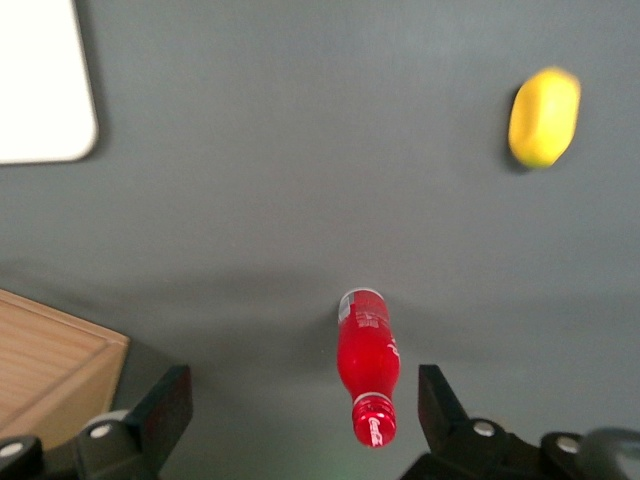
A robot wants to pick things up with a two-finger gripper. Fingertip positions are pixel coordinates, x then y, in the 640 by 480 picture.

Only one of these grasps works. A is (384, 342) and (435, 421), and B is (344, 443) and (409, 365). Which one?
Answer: B

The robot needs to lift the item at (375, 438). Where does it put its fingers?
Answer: [[335, 407], [407, 399]]

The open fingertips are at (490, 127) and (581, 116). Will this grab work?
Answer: Yes

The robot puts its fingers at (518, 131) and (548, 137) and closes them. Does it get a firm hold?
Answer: No

